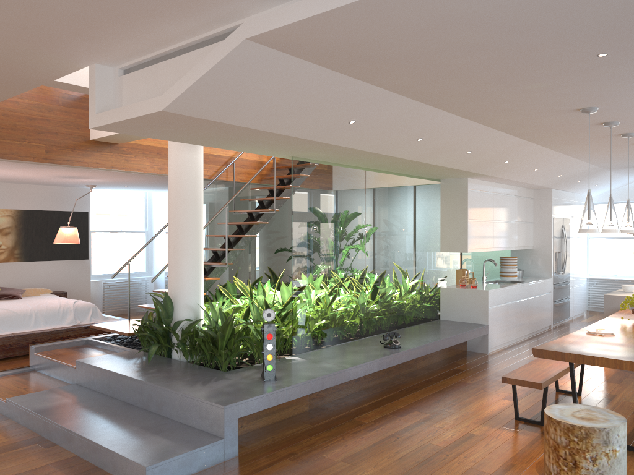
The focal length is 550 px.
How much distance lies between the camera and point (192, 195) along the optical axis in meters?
5.13

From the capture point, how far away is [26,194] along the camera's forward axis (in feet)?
29.5

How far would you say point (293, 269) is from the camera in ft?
17.1

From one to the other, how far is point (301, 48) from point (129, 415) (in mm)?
2979

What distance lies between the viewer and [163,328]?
4.81 metres

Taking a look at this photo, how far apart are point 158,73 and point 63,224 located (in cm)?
687

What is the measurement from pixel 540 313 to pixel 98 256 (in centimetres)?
776

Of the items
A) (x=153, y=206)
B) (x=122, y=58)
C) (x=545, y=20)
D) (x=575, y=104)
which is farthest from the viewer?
(x=153, y=206)

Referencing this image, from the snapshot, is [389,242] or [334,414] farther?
[389,242]

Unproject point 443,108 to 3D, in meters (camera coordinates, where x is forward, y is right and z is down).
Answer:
(4.35, 1.00, -1.02)

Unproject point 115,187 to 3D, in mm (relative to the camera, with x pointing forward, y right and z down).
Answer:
(9558, -3508, -878)

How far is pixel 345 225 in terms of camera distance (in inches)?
230

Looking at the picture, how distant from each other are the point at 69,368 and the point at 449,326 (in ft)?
14.2

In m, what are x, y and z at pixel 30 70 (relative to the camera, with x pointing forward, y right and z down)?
(3.95, -2.06, -1.20)

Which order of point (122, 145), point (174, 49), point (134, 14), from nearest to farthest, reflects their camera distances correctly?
1. point (134, 14)
2. point (174, 49)
3. point (122, 145)

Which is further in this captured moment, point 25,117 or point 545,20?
point 25,117

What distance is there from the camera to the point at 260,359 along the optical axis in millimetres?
5210

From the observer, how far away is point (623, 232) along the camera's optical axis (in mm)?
5435

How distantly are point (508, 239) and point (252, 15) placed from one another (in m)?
6.28

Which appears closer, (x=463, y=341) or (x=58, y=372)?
(x=58, y=372)

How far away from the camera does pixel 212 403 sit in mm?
3770

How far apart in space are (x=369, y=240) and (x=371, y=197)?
48 centimetres

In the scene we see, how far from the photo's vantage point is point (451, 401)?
16.5 ft
